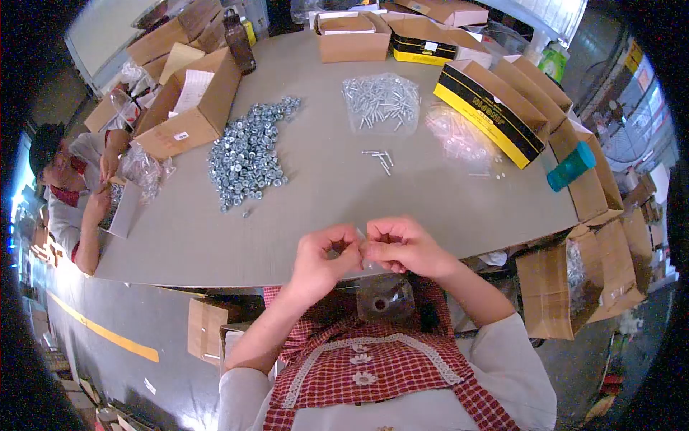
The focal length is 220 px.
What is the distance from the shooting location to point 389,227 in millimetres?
284

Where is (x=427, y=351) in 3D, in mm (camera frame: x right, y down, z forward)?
(103, 178, 238)

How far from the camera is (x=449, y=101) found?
1.482ft

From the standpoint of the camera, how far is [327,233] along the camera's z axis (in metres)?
0.285

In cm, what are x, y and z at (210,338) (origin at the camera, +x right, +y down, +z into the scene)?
(-64.0, 56.1, 74.6)

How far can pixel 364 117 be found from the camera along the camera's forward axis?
46.5 centimetres

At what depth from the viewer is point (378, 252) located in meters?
0.277

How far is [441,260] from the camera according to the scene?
0.939 ft

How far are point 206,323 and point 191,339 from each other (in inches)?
5.81

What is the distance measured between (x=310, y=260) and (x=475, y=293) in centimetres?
26.9

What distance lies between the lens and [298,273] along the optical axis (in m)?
0.268

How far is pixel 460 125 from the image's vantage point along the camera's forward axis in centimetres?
43.5

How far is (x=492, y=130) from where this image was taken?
40.9cm

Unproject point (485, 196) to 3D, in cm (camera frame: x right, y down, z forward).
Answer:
(28.6, -4.2, 39.9)
